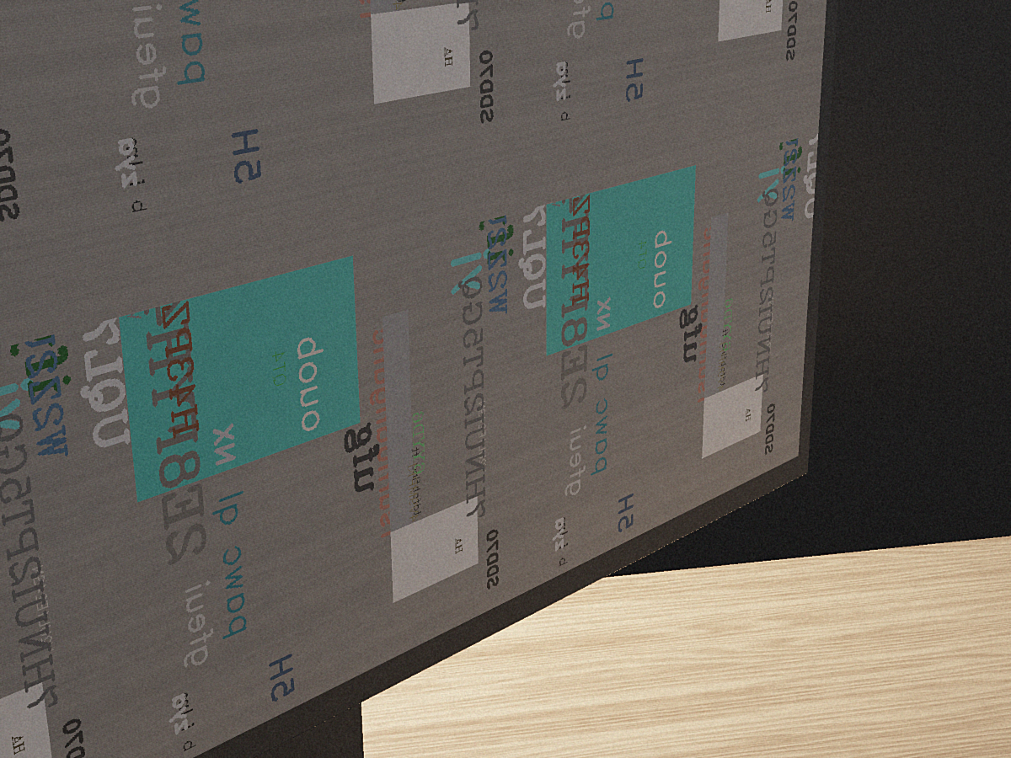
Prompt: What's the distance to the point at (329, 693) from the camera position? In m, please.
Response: 0.508 m

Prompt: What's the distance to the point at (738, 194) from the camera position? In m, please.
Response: 0.603 m

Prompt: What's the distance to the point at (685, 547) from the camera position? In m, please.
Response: 1.160 m

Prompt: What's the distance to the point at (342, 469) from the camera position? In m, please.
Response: 0.487 m

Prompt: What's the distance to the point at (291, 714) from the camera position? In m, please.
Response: 0.498 m

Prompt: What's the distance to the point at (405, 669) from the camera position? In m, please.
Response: 0.532 m

